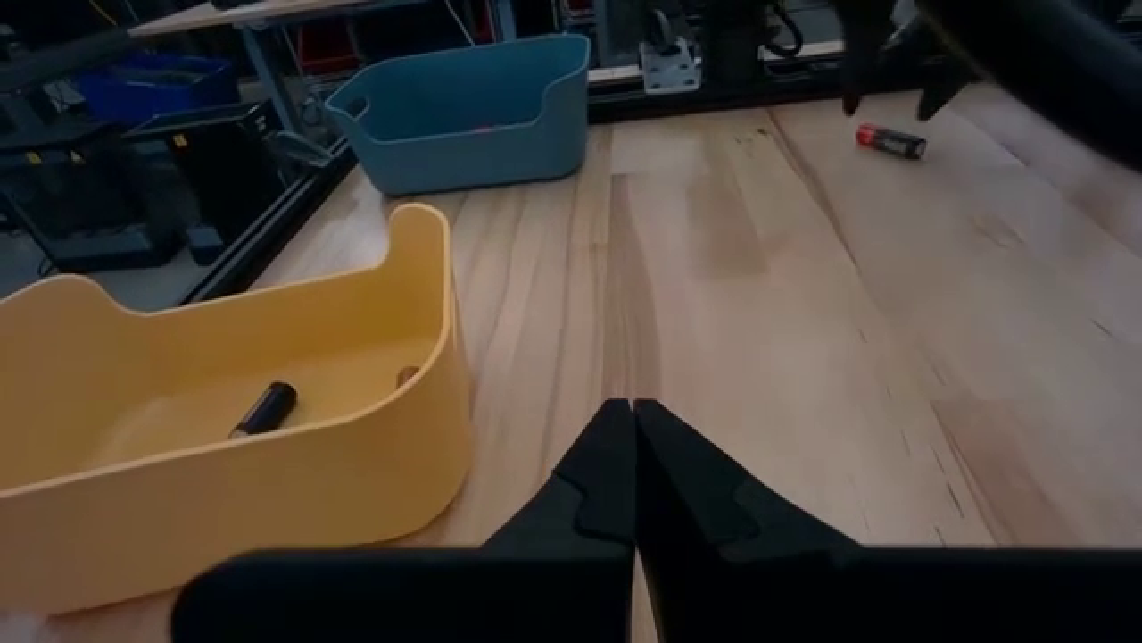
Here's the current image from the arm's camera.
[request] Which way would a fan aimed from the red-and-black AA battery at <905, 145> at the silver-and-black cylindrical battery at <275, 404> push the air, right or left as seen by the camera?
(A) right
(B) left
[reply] (B) left
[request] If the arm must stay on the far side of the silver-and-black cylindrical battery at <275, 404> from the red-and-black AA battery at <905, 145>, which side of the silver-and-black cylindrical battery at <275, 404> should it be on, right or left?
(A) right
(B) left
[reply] (B) left
